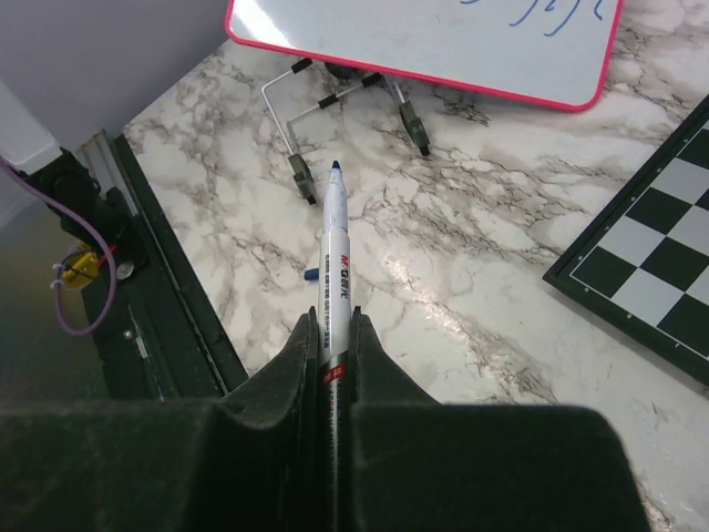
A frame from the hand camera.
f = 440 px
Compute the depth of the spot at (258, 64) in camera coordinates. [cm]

71.9 cm

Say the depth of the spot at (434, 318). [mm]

408 mm

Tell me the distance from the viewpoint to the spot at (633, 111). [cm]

43.0 cm

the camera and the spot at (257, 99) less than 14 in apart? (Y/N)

N

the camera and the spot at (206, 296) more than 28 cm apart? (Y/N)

Y

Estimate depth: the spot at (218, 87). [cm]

73.4 cm

